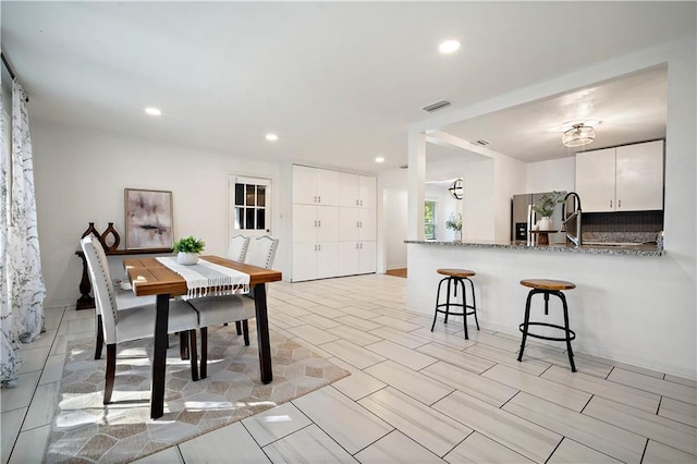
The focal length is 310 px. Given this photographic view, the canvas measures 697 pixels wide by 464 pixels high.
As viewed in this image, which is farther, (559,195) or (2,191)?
(559,195)

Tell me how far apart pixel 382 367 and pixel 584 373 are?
147 centimetres

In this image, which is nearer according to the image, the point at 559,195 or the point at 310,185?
the point at 559,195

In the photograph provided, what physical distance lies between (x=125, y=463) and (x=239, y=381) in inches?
31.3

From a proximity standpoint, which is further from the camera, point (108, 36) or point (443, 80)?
point (443, 80)

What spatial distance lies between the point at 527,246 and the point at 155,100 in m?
3.98

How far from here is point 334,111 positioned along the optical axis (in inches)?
139

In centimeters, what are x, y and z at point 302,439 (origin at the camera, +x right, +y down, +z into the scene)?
(-23, 105, 158)

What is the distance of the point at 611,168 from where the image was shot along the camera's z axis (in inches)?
188

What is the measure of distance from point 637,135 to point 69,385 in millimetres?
6702

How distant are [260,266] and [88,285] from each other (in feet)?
9.22

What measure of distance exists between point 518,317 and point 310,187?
4.38 m

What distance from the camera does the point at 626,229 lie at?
499 centimetres

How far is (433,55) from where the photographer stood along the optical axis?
239 cm

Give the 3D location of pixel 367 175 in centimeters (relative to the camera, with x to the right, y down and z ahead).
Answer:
(44, -130, 728)

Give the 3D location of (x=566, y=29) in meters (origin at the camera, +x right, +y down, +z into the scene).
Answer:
(1.45, -1.34, 2.08)

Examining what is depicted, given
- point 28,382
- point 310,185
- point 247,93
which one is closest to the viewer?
point 28,382

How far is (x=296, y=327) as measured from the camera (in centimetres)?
337

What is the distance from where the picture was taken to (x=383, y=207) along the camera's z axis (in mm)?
7484

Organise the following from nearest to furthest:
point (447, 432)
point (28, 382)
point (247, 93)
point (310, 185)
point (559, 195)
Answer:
point (447, 432)
point (28, 382)
point (247, 93)
point (559, 195)
point (310, 185)

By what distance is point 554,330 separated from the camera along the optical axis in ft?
9.38

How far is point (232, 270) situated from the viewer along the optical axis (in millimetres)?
2371

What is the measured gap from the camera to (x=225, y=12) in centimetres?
191
